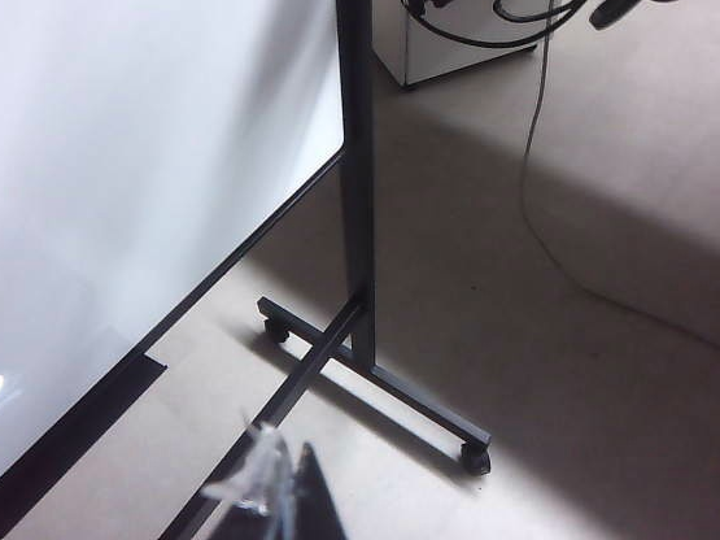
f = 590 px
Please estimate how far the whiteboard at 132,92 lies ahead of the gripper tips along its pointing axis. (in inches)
13 in more.
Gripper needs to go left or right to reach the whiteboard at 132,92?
Left.
